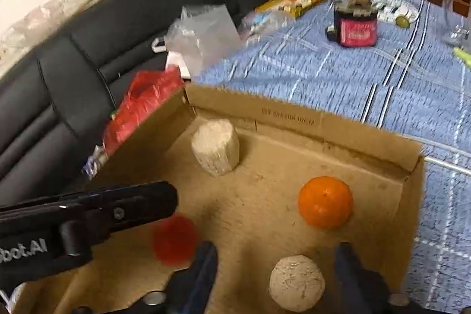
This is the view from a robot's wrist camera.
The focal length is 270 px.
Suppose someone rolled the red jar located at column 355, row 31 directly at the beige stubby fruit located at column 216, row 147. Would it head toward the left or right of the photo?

left

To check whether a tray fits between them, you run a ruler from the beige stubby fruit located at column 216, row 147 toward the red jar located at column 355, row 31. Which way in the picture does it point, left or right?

right

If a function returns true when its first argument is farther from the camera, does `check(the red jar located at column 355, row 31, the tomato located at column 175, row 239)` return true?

yes

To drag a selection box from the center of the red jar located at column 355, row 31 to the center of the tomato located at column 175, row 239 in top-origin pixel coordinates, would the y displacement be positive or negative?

positive

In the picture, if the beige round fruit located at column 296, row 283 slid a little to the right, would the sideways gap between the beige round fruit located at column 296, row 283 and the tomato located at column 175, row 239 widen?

yes

